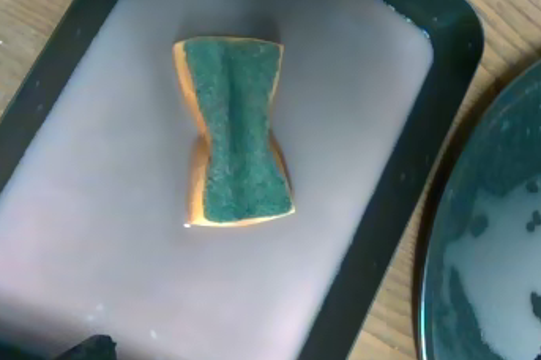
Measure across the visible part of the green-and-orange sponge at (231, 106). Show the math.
Actual span ≈ 9.0 cm
Opposite edges: (227, 36), (240, 225)
Apparent span = √((240 - 227)² + (225 - 36)²) = 189 px
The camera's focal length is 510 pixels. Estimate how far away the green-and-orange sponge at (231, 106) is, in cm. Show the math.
Depth = focal length × actual span / apparent span = 510 × 9.0 / 189 = 24.3 cm
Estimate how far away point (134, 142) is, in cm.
25.4
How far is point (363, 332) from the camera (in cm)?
30.4
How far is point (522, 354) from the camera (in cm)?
34.5
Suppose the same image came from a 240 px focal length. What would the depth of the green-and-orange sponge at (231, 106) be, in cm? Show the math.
Depth = focal length × actual span / apparent span = 240 × 9.0 / 189 = 11.4 cm
